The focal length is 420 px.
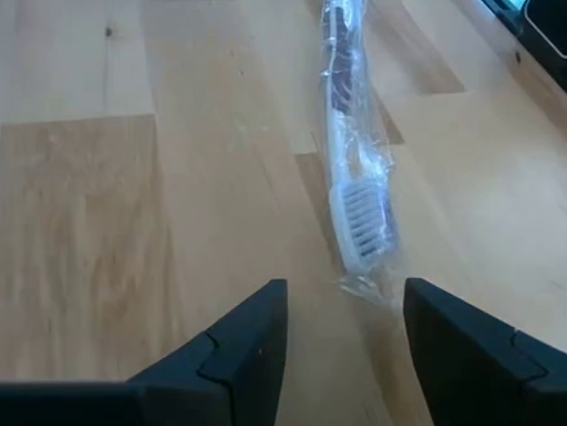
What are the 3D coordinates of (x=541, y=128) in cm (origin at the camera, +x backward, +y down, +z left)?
(-17.0, -3.6, -11.0)

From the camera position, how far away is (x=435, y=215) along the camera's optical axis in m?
0.135

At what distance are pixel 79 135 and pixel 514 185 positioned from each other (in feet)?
0.496

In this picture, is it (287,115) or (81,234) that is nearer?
(81,234)

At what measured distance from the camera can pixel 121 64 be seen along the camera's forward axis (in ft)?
0.522

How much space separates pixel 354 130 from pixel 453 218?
0.047 m

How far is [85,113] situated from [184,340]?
86 mm

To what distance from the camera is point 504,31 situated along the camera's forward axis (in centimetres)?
21.3

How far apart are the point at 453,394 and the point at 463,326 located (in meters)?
0.014

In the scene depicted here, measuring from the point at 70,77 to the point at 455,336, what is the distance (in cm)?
14.9

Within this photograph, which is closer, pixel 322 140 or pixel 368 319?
pixel 368 319

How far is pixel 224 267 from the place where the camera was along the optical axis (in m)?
0.116

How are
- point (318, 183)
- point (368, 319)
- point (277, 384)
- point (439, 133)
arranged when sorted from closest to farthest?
point (277, 384), point (368, 319), point (318, 183), point (439, 133)

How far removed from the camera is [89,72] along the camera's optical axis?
0.155 meters

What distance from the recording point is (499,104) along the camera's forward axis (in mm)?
176

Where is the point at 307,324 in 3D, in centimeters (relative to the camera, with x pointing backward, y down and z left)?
(-10.9, 2.9, -0.7)

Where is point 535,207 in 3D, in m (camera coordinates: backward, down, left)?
(-0.143, -0.002, -0.090)

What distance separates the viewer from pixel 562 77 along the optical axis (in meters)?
0.190

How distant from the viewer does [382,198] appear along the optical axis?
13.2 cm

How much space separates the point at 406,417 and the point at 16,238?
0.110 meters

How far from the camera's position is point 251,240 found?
0.122 metres

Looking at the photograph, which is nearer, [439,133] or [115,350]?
[115,350]

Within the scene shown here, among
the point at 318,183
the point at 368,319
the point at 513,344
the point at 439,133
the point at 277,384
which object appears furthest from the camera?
the point at 439,133
